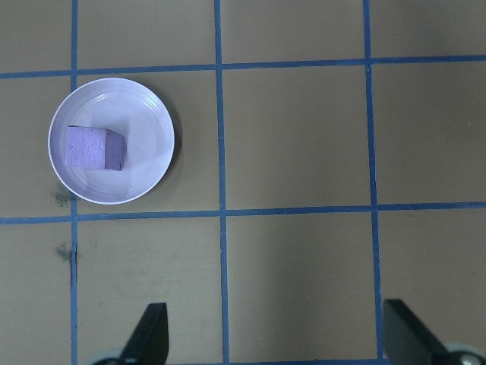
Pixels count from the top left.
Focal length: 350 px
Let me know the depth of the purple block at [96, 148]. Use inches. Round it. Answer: 20 inches
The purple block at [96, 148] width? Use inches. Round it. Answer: 2 inches
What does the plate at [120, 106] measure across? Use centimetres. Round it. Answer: 20 centimetres
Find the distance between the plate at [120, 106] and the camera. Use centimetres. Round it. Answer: 57 centimetres
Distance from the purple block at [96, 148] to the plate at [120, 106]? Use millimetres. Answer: 101 millimetres
